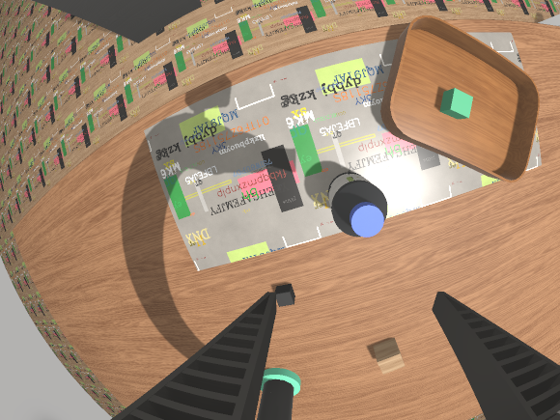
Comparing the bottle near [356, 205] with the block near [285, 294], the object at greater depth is the block.
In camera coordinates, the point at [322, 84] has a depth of 30.3 cm.
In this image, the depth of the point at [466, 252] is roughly 33.3 cm.
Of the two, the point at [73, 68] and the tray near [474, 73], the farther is the point at [73, 68].
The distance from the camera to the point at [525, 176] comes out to 28.2 cm.
